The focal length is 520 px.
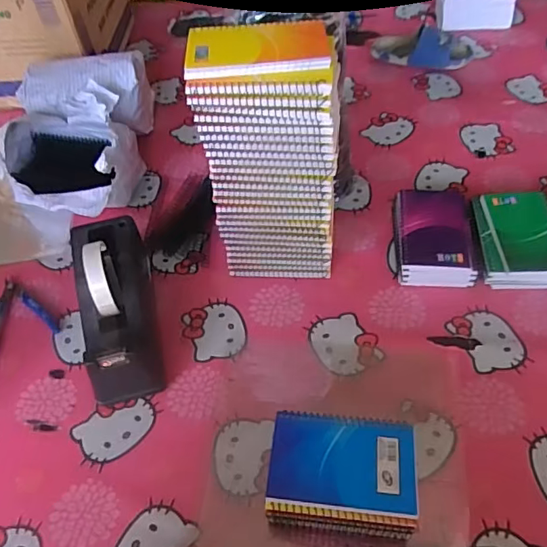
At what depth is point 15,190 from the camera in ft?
2.403

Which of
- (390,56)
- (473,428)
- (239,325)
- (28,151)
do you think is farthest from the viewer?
(390,56)

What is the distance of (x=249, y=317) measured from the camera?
643mm

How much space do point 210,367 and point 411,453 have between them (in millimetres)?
246

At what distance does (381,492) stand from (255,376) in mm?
197

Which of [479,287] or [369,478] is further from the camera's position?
[479,287]

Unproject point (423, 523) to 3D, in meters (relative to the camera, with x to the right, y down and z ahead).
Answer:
(0.142, 0.237, 0.489)

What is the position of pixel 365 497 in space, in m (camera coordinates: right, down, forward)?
(0.081, 0.196, 0.450)

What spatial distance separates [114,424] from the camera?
0.568m

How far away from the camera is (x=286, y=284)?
2.199ft

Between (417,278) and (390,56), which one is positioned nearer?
(417,278)

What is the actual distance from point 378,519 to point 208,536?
0.164m

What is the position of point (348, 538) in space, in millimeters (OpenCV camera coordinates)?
(70, 249, 485)

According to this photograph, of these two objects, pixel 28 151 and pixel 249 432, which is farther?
pixel 28 151

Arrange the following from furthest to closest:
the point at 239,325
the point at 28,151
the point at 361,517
1. the point at 28,151
2. the point at 239,325
3. the point at 361,517

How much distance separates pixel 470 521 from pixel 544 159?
0.555m

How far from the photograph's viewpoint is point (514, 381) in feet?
1.870

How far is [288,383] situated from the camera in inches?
23.04

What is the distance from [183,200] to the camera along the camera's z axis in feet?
2.531

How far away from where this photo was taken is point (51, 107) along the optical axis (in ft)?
2.613

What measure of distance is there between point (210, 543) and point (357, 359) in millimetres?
247

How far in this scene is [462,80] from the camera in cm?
92.6

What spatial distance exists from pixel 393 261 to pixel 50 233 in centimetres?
53.5
